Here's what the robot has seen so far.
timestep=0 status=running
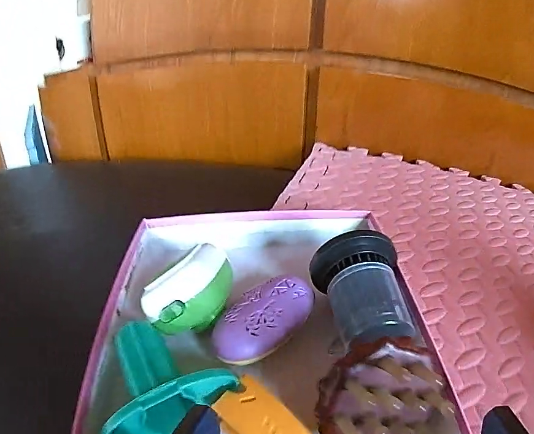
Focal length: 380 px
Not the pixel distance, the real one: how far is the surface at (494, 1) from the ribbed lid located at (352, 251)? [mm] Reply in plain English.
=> Taking depth into account, the surface at (494, 1) and the ribbed lid located at (352, 251) are 374 mm apart.
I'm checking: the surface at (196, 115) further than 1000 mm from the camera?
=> no
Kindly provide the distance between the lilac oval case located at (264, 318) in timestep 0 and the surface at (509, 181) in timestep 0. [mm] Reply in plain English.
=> The actual distance between the lilac oval case located at (264, 318) in timestep 0 and the surface at (509, 181) in timestep 0 is close to 419 mm.
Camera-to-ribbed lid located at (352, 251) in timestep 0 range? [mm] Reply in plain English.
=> From the lens, the ribbed lid located at (352, 251) in timestep 0 is about 224 mm away.
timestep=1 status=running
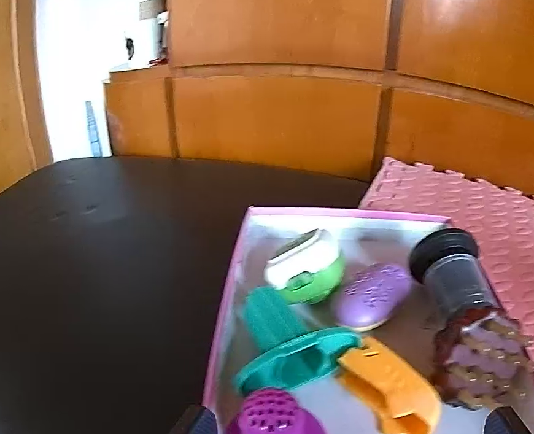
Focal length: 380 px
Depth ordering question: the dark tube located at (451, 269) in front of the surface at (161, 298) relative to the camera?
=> yes
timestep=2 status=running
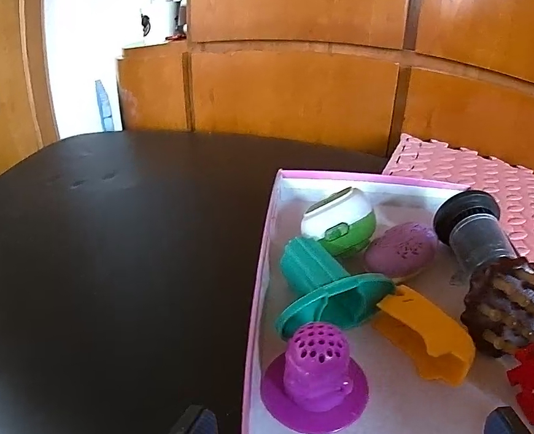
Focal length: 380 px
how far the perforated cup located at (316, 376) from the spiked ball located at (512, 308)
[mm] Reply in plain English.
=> The 3D distance between the perforated cup located at (316, 376) and the spiked ball located at (512, 308) comes to 122 mm.
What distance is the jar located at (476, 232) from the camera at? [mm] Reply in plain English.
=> The jar located at (476, 232) is at a depth of 241 mm.
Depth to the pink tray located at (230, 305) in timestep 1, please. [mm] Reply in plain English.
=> Seen from the camera, the pink tray located at (230, 305) in timestep 1 lies at a depth of 246 mm.
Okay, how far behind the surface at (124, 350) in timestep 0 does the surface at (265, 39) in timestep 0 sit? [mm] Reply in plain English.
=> Seen from the camera, the surface at (265, 39) in timestep 0 lies further off than the surface at (124, 350) in timestep 0 by about 290 mm.
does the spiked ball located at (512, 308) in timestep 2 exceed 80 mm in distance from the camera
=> yes
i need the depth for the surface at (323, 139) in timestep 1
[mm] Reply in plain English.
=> The surface at (323, 139) in timestep 1 has a depth from the camera of 584 mm.
